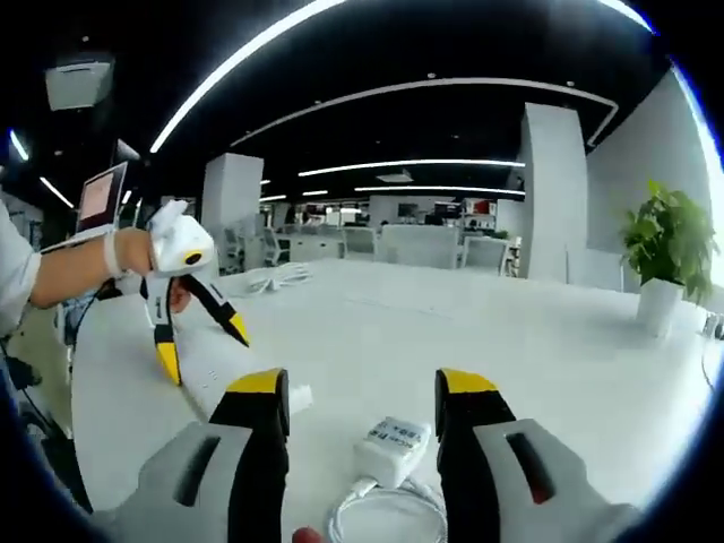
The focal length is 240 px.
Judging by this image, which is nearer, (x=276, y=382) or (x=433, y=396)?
(x=276, y=382)

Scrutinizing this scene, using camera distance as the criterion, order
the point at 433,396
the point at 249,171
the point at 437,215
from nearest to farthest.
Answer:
the point at 433,396 < the point at 249,171 < the point at 437,215

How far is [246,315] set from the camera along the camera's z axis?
16.52 inches

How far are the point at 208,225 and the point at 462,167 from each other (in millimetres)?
5169

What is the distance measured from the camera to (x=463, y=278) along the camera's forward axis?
81.5 centimetres

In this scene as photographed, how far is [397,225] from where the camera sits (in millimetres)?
1397

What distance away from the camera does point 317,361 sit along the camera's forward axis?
28.1cm

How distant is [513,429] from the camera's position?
5.2 centimetres

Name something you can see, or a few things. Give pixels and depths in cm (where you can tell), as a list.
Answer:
- strip (220, 369): 19.5 cm
- laptop (100, 192)
- charger (390, 448): 11.9 cm
- plant (668, 243)

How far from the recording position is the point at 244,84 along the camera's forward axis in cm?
209.7

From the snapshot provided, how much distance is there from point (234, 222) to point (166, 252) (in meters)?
4.246

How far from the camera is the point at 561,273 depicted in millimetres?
1838

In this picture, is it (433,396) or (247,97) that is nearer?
(433,396)

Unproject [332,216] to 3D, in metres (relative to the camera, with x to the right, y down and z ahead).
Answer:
(-0.648, -1.185, 5.067)

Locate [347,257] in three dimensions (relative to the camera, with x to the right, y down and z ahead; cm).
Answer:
(-17.0, -16.9, 287.8)

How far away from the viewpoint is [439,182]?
4710mm

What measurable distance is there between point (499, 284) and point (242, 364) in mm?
786

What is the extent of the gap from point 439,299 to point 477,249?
1.778m
